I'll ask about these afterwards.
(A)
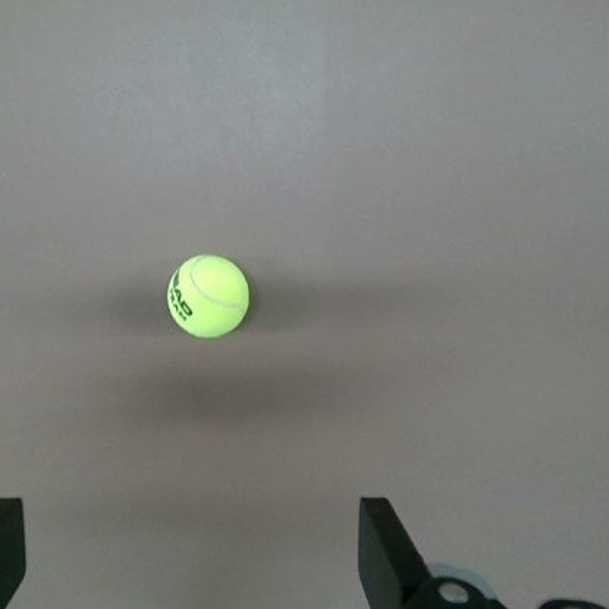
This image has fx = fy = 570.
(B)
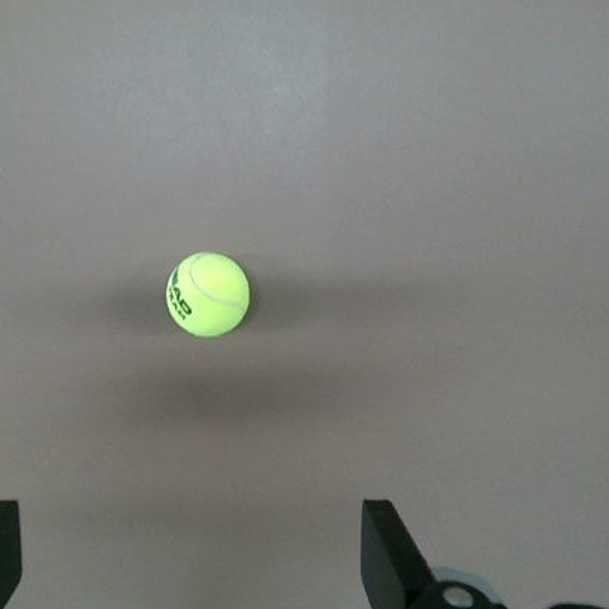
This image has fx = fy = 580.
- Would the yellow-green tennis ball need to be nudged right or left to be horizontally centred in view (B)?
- Right
